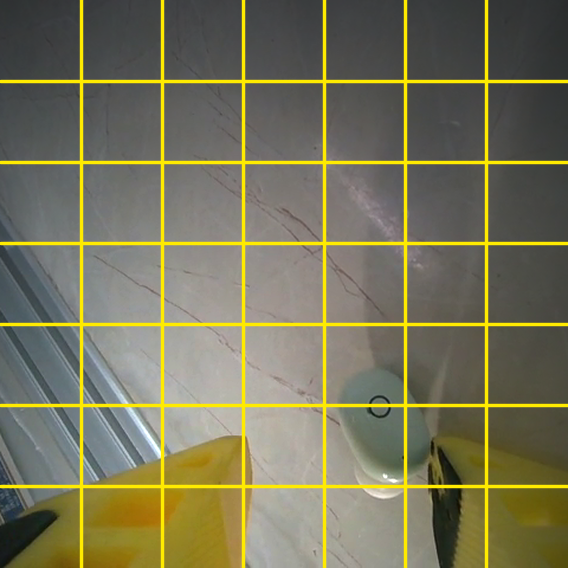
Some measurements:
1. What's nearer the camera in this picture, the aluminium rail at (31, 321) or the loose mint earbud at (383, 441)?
The loose mint earbud.
